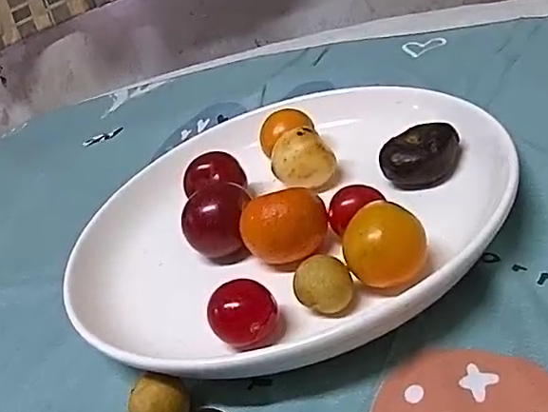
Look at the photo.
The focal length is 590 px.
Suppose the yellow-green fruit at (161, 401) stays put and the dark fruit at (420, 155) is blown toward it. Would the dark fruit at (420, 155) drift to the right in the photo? no
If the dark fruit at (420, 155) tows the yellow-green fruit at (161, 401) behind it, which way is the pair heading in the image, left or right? right
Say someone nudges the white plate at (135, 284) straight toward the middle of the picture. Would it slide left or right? right
